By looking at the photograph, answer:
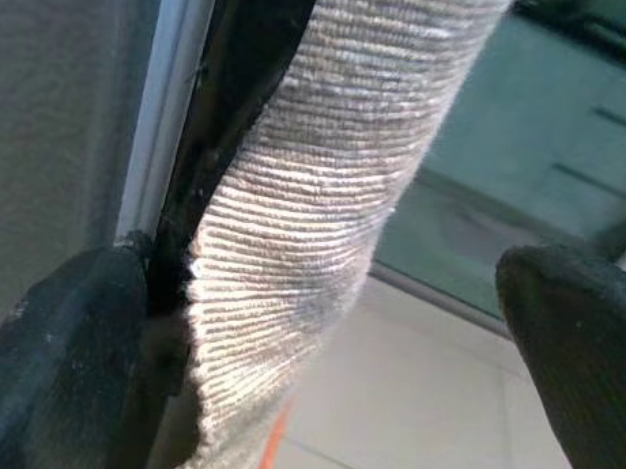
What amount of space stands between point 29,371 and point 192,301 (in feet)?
0.13

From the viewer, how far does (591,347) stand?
0.250 feet

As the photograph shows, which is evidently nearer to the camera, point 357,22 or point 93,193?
point 357,22

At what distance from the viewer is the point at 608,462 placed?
74 mm

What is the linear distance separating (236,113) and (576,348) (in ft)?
0.20

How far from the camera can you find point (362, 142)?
0.288 feet

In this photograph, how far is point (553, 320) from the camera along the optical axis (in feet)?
0.28

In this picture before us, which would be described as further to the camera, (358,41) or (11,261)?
(11,261)

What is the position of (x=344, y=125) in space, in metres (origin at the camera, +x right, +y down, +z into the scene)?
(0.005, -0.017, 0.085)

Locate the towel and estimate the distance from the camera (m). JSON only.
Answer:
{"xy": [334, 159], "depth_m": 0.089}

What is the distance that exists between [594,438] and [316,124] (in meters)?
0.06

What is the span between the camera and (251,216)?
9.4 cm

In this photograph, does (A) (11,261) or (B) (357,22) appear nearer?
(B) (357,22)

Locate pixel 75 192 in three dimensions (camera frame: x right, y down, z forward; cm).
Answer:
(-4.4, -0.8, 10.0)

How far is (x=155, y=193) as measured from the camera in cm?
9.2

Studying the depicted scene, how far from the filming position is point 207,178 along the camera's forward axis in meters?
0.09

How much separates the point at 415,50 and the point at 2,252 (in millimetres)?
88

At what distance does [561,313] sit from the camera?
0.273 ft
